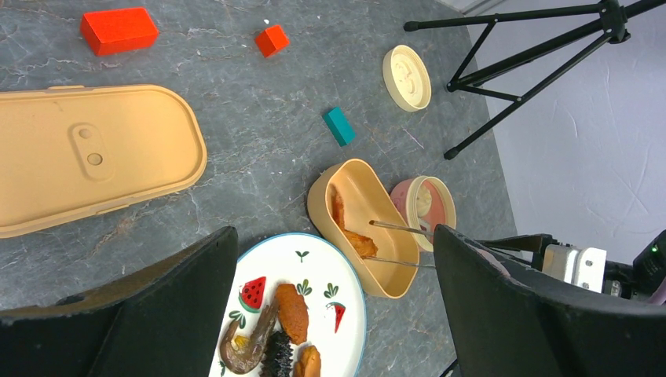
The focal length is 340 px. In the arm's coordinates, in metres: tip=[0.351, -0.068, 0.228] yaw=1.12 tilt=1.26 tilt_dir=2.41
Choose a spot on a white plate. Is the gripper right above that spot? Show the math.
White plate: at (273, 261)
Going straight down, the gripper lands at: (184, 259)
Gap right in the picture ≈ 0.090 m
Gap up in the picture ≈ 0.002 m
Picture right, in the arm's axes = (cos(yaw), sin(yaw)) = (cos(1.12), sin(1.12)) = (0.436, 0.900)
Picture up, in the arm's axes = (-sin(yaw), cos(yaw)) = (-0.900, 0.436)
Move = gap right · picture right + gap up · picture up = 0.090 · (0.436, 0.900) + 0.002 · (-0.900, 0.436) = (0.037, 0.082) m
New position = tip + move = (0.351, -0.068) + (0.037, 0.082) = (0.388, 0.014) m
Distance to move = √(0.037² + 0.082²) = 0.090 m
Lined up (within 0.02 m)? 0.090 ≥ 0.02, so no
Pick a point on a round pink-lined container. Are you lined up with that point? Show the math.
Round pink-lined container: at (437, 212)
Going straight down, the gripper lands at: (184, 259)
Gap right in the picture ≈ 0.387 m
Gap up in the picture ≈ 0.089 m
Picture right, in the arm's axes = (cos(yaw), sin(yaw)) = (cos(1.12), sin(1.12)) = (0.436, 0.900)
Picture up, in the arm's axes = (-sin(yaw), cos(yaw)) = (-0.900, 0.436)
Move = gap right · picture right + gap up · picture up = 0.387 · (0.436, 0.900) + 0.089 · (-0.900, 0.436) = (0.089, 0.387) m
New position = tip + move = (0.351, -0.068) + (0.089, 0.387) = (0.440, 0.319) m
Distance to move = √(0.089² + 0.387²) = 0.397 m
Lined up (within 0.02 m)? 0.397 ≥ 0.02, so no
